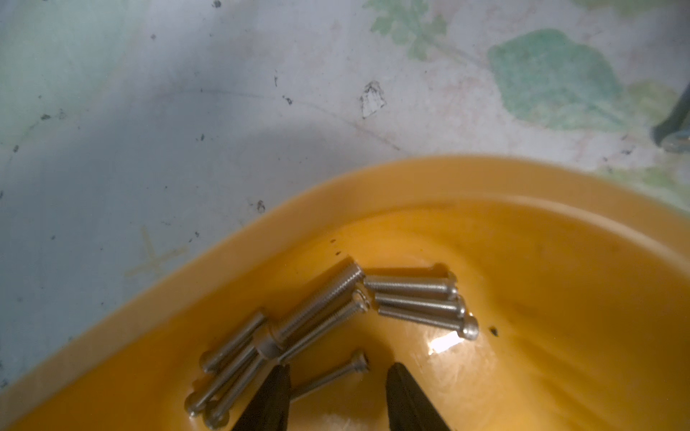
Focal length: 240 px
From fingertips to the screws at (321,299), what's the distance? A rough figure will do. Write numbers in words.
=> Three centimetres
